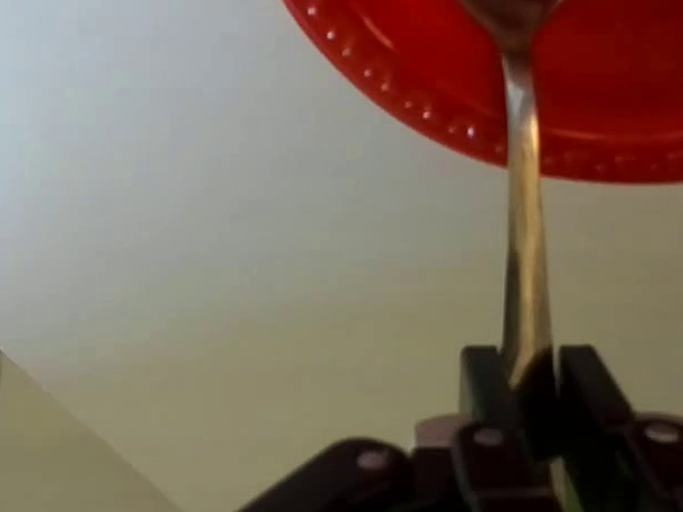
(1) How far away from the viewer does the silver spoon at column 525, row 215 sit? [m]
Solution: I'd say 0.159 m.
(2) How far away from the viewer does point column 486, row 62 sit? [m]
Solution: I'd say 0.183 m.
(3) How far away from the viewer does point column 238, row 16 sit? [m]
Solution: I'd say 0.225 m.
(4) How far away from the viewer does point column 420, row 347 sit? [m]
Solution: I'd say 0.286 m.
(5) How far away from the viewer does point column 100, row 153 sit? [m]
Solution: I'd say 0.272 m.
